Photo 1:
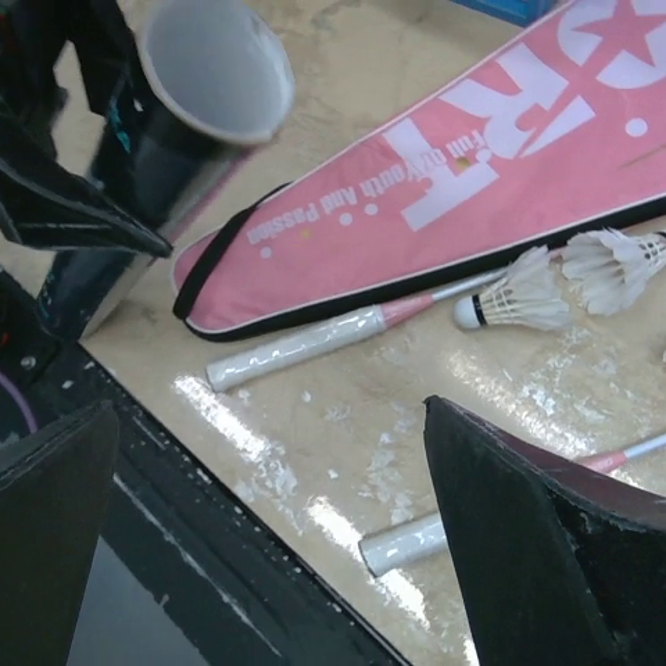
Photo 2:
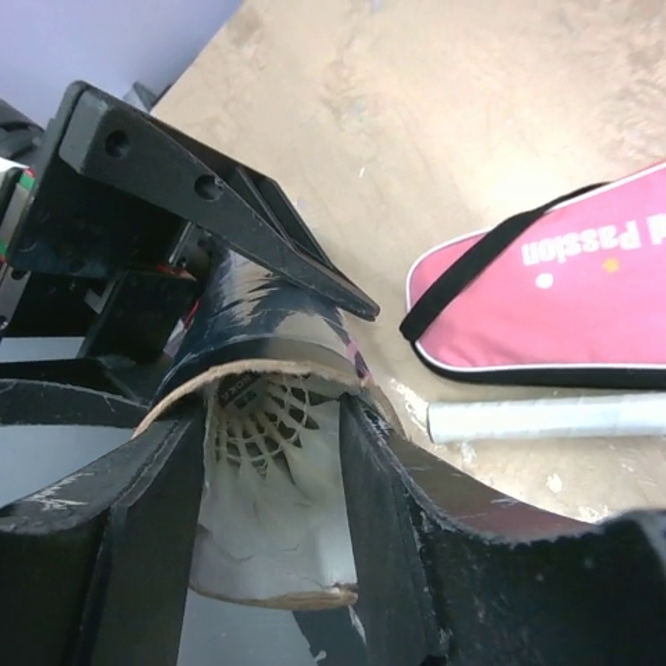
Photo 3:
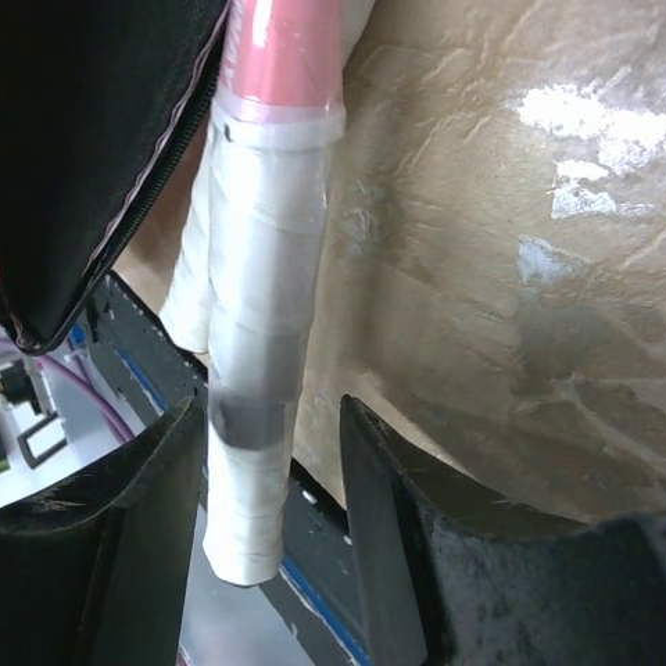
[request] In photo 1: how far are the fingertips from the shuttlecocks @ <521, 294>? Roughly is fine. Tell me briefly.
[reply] Distance from the fingertips to the shuttlecocks @ <521, 294>: 32 centimetres.
